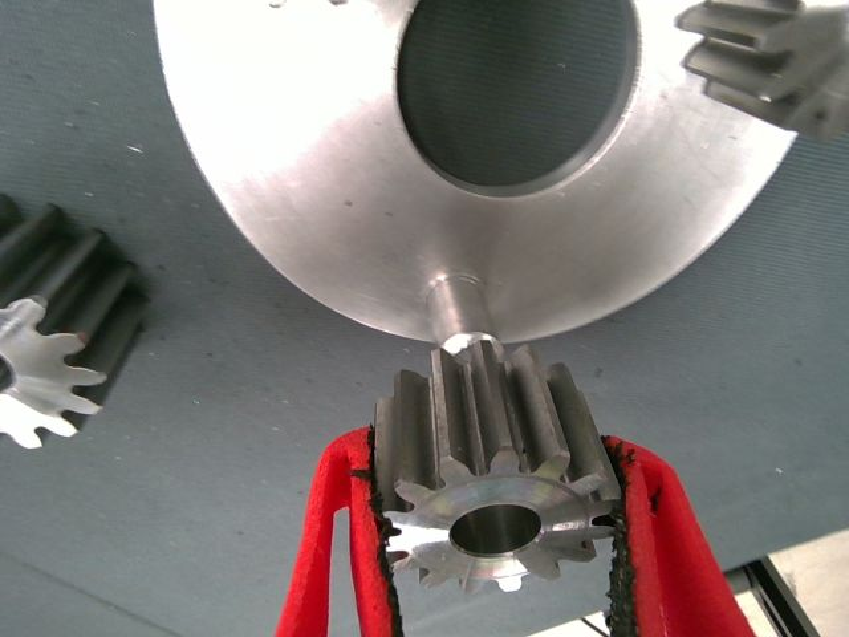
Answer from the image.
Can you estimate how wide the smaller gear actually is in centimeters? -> about 3.7 cm
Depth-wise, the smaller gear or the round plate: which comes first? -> the smaller gear
